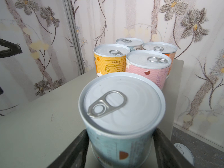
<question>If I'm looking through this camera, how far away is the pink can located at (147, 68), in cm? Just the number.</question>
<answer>13.0</answer>
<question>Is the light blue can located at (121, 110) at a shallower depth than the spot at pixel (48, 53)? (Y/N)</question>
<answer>Y</answer>
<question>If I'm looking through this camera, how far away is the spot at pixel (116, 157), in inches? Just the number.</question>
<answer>3.0</answer>
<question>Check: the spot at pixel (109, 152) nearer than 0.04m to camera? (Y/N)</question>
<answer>N</answer>
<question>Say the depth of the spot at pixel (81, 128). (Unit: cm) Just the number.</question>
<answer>13.3</answer>
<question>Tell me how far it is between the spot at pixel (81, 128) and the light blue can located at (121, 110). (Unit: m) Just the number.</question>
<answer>0.082</answer>
